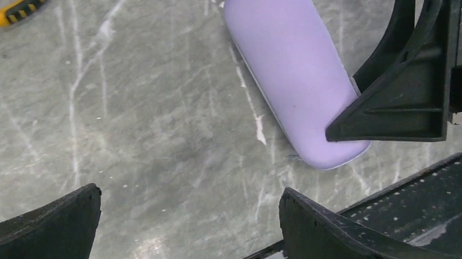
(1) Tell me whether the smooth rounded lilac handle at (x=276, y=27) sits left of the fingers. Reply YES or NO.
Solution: NO
